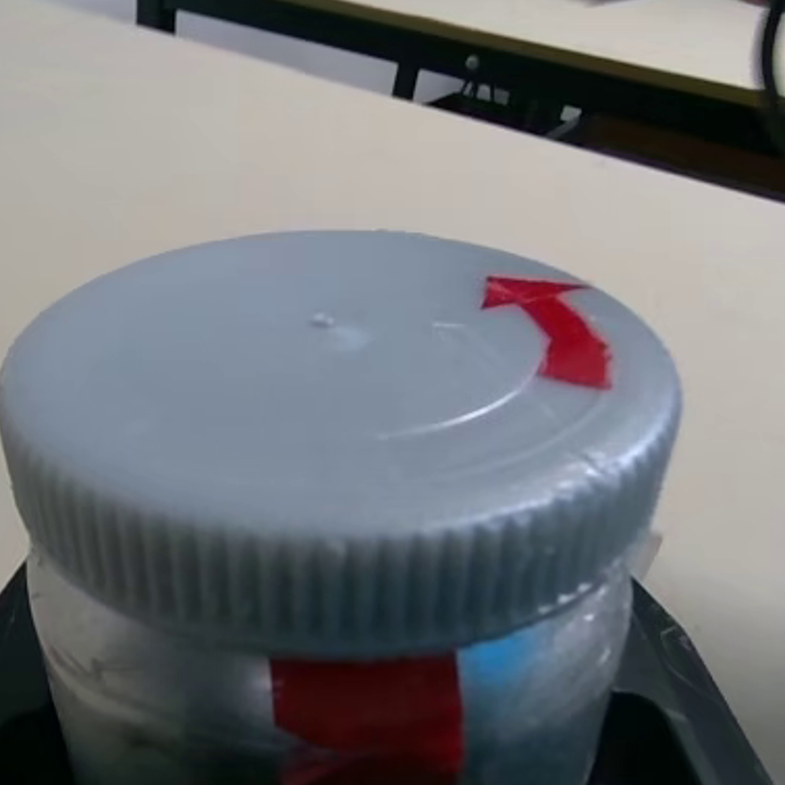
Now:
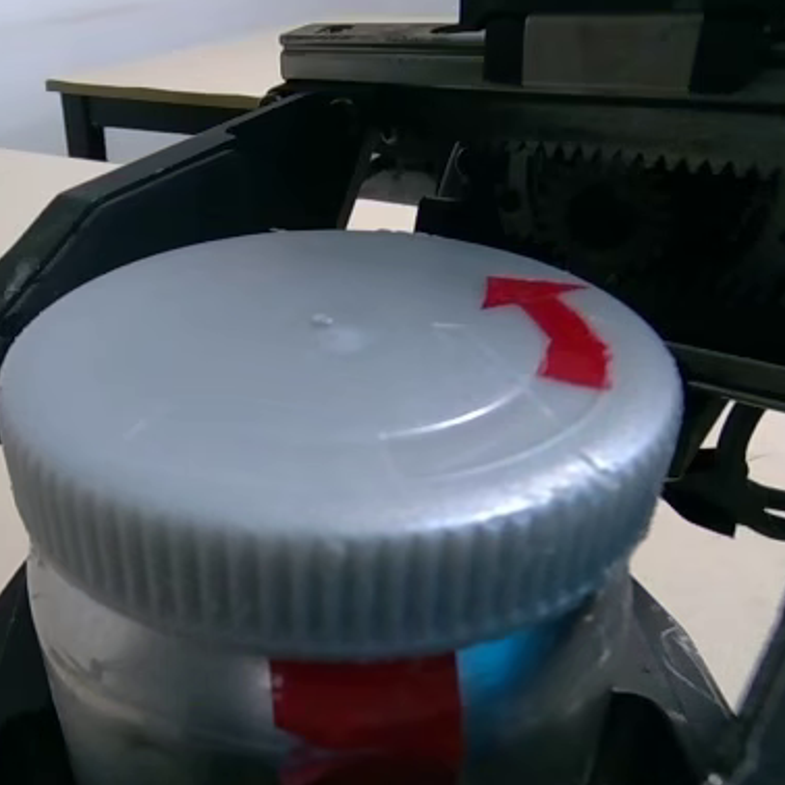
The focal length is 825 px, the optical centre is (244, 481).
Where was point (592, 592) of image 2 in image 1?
on the gripper
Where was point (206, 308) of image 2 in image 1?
moved
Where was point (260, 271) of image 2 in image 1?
moved
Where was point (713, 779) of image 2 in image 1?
on the gripper
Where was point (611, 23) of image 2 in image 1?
out of view
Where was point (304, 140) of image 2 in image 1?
out of view
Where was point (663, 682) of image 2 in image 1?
on the gripper
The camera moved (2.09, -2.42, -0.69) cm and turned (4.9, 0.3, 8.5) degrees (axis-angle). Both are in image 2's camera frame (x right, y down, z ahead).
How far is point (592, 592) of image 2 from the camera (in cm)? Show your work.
Match in image 1: it moves with the camera, so can't triangulate
Estimated depth ≈ 6.9 cm
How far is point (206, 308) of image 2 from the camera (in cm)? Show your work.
Match in image 1: it moved, so can't triangulate
Estimated depth ≈ 8.3 cm
